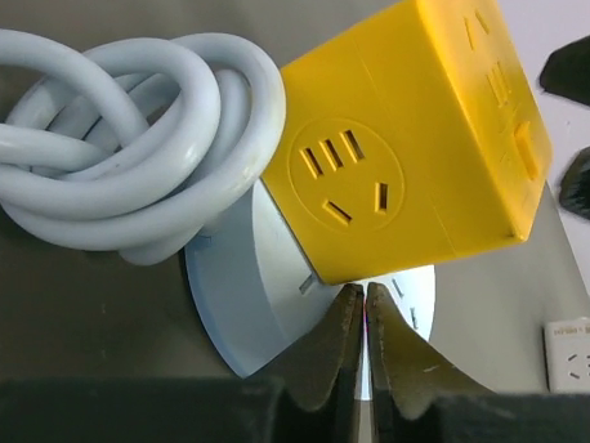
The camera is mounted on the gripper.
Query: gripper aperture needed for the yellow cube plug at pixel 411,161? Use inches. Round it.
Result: about 3 inches
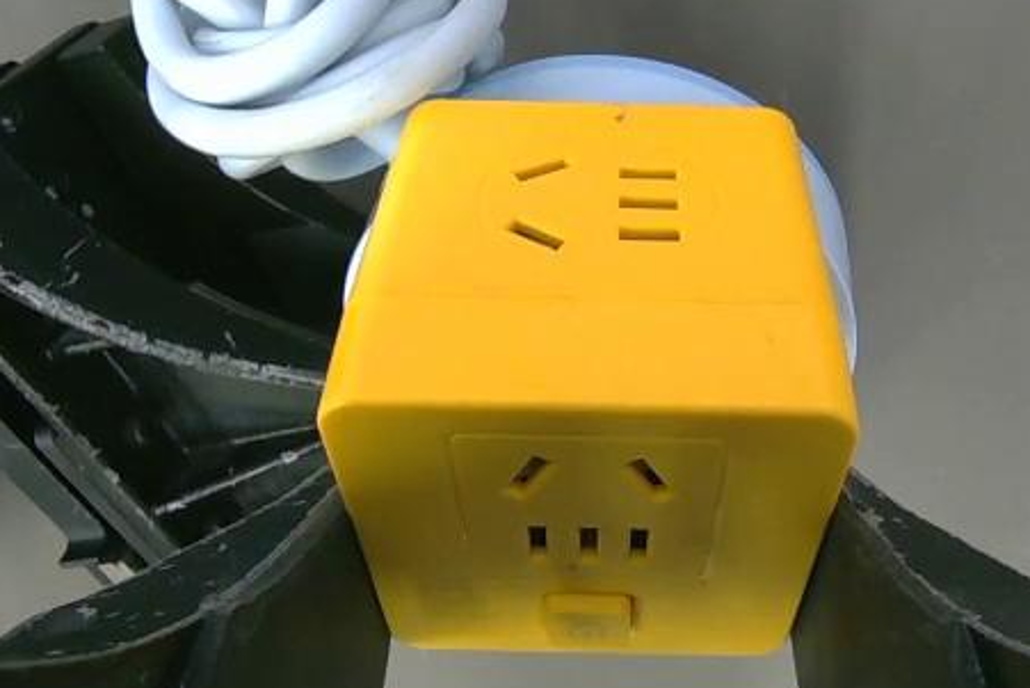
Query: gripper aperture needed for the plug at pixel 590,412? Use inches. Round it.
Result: about 2 inches
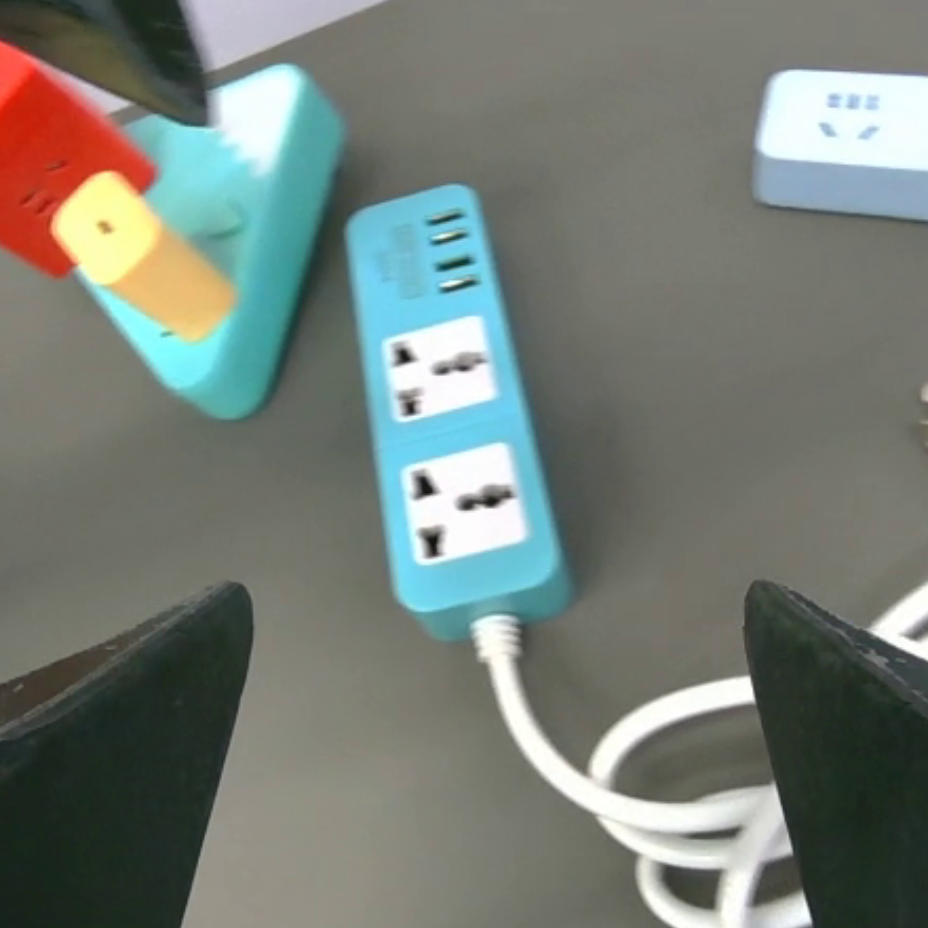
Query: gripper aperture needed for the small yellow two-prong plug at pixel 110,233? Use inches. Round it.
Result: about 1 inch
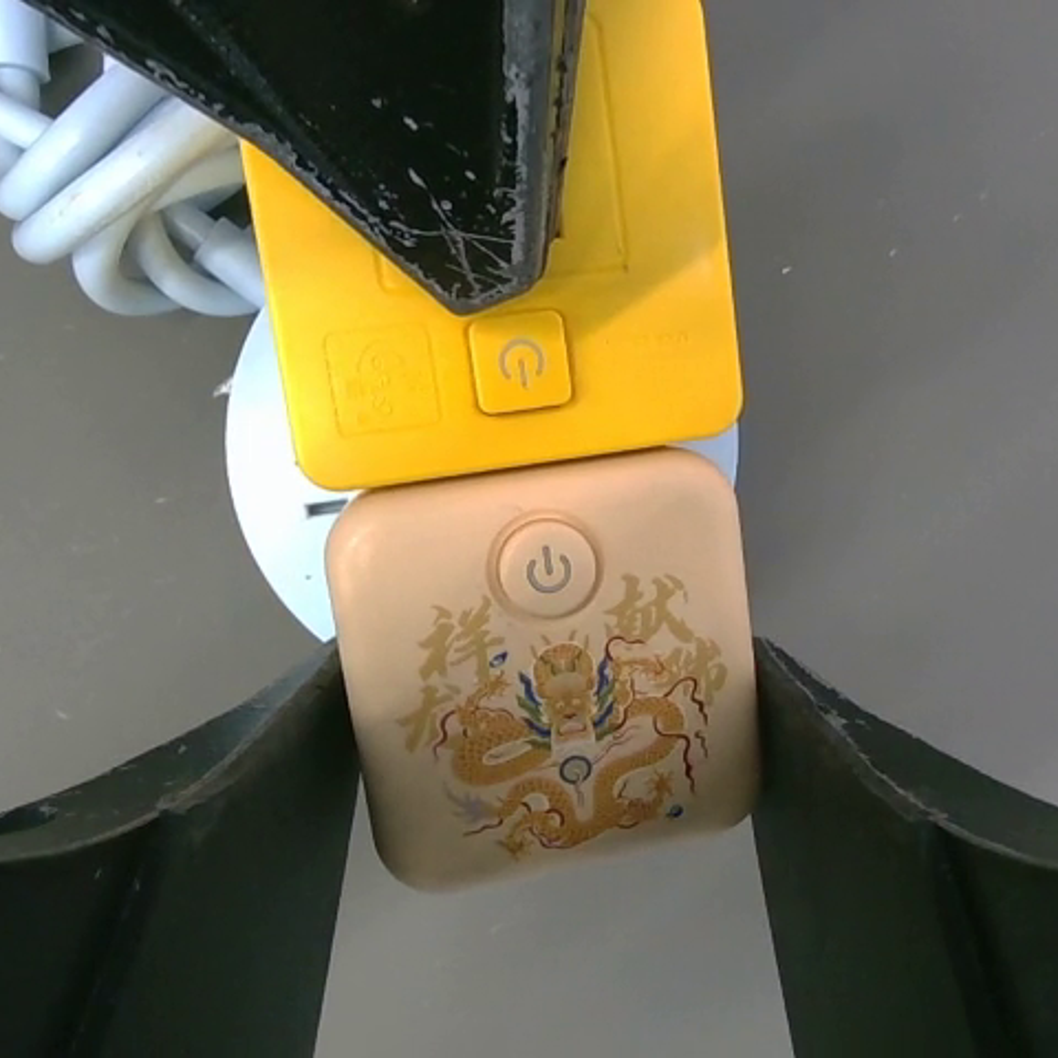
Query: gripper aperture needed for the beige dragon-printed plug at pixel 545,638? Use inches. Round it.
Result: about 2 inches
